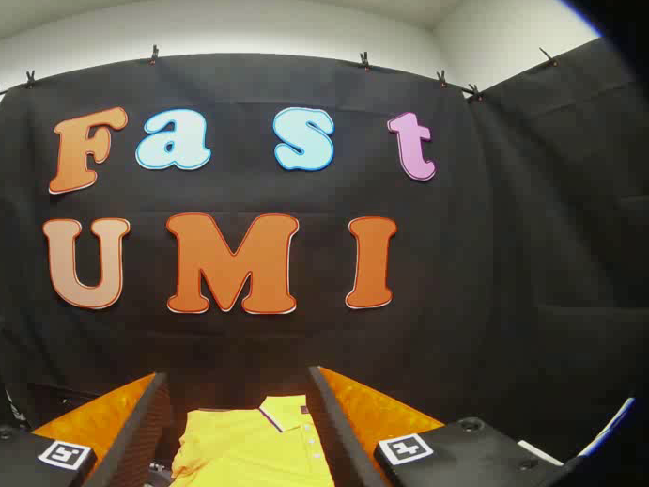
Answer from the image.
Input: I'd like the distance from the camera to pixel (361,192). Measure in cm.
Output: 94.0 cm
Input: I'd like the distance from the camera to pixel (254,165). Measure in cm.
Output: 85.1 cm
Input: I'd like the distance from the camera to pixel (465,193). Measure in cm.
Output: 106.8 cm
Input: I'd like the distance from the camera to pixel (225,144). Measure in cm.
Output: 83.4 cm
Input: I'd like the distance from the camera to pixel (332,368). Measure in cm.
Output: 89.1 cm
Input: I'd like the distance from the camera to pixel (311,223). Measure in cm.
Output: 88.4 cm
